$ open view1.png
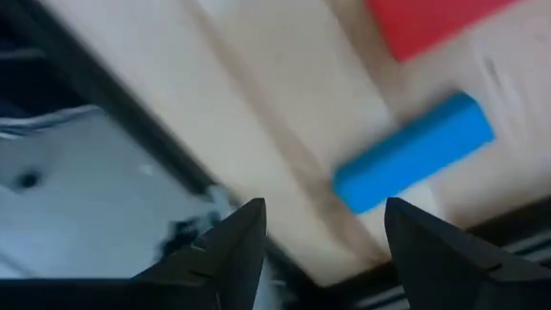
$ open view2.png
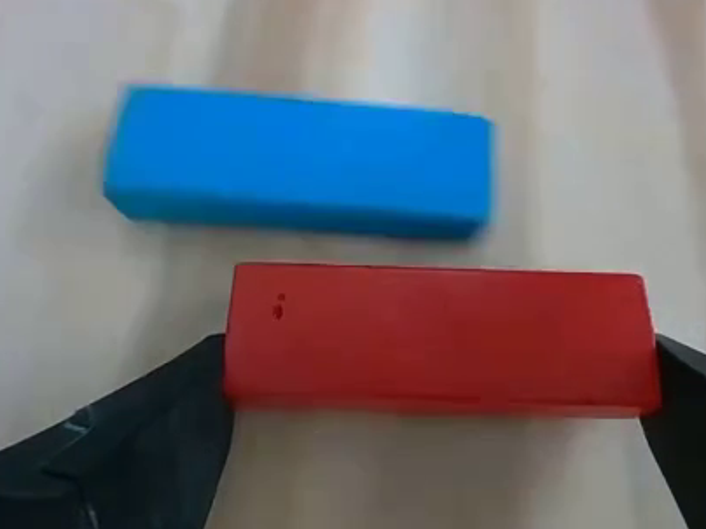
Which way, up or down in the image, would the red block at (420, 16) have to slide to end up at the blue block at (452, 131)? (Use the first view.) Down
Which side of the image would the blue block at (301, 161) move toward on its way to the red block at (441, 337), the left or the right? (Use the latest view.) Right
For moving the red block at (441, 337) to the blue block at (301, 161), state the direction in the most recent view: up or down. Up
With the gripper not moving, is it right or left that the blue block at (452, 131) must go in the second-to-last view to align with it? Left
